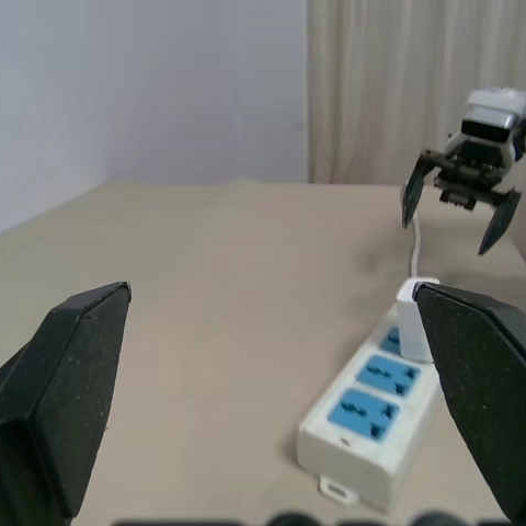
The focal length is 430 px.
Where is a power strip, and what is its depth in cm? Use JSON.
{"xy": [358, 438], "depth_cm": 24.3}
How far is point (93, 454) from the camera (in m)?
0.078
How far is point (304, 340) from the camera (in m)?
0.396
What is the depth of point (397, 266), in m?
0.507
